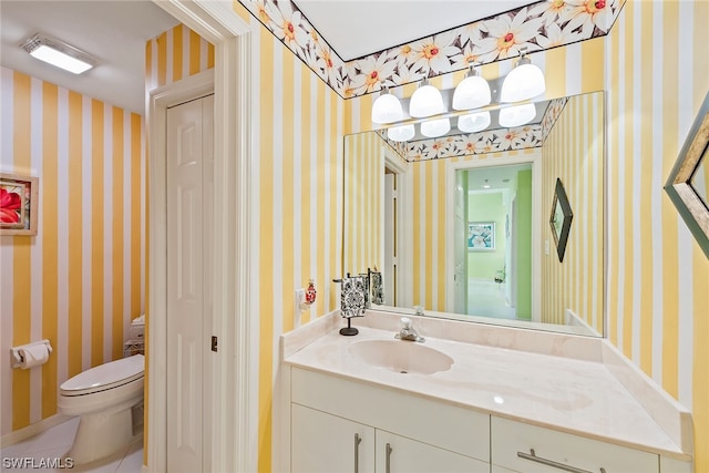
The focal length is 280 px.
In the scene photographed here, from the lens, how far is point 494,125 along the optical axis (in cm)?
143

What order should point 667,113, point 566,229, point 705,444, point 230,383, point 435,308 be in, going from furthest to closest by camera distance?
point 435,308, point 566,229, point 230,383, point 667,113, point 705,444

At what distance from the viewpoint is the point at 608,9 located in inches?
46.3

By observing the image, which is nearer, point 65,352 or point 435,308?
point 435,308

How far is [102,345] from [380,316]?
7.70 feet

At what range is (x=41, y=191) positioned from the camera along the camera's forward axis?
2006mm

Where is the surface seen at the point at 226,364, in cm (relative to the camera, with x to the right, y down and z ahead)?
(-48, 48, 106)

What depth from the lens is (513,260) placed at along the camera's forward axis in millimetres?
1470

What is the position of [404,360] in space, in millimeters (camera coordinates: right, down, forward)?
(254, 626, 1432)

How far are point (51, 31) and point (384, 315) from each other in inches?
93.4

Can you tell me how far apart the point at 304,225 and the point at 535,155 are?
119 cm

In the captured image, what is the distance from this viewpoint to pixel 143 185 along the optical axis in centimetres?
263

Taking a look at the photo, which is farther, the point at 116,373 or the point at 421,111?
the point at 116,373

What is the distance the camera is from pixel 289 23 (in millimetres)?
1286

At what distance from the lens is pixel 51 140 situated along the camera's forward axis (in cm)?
205

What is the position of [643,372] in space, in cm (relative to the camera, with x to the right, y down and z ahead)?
(88, 42, 87)

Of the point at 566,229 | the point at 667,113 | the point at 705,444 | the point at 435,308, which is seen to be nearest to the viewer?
the point at 705,444

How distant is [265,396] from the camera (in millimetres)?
1137

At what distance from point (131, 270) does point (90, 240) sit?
1.30 ft

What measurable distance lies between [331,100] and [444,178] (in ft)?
2.57

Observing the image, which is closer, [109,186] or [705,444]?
[705,444]

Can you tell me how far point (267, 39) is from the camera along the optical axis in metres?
1.17

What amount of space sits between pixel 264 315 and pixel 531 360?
3.70ft
